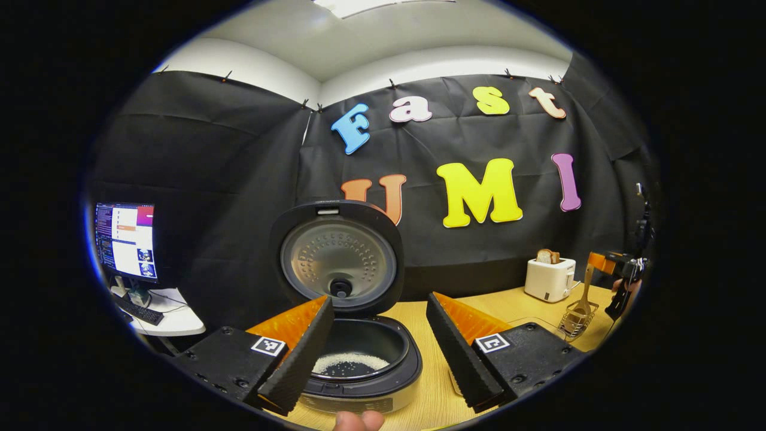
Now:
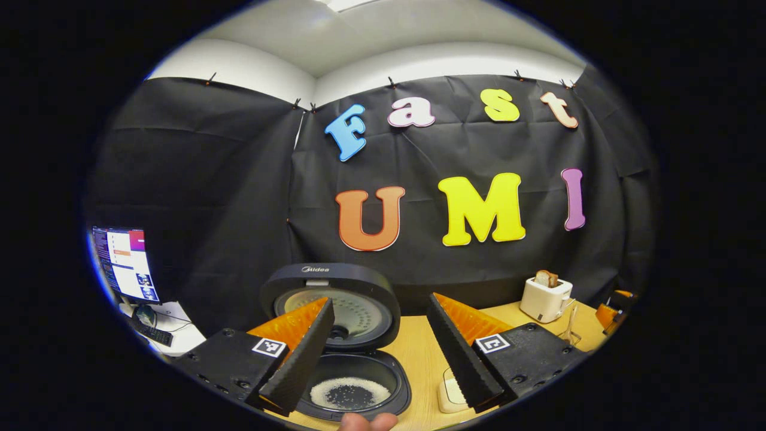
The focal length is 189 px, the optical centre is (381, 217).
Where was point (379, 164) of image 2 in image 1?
[382, 156]
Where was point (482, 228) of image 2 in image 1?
[480, 209]
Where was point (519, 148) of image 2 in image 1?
[511, 137]
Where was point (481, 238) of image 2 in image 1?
[480, 219]
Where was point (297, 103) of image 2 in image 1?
[305, 103]
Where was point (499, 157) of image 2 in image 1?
[492, 145]
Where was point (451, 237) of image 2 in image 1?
[451, 219]
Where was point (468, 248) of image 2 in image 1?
[468, 229]
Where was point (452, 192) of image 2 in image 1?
[450, 177]
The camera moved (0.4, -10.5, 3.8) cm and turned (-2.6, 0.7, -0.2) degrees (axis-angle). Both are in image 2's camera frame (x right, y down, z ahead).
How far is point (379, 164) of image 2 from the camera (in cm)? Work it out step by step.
Same point in image 1: (382, 156)
Lens distortion: too large to triangulate
Estimated depth ≈ 79.6 cm
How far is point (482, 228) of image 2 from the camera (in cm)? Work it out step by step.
Same point in image 1: (480, 209)
Lens distortion: too large to triangulate
Estimated depth ≈ 60.9 cm
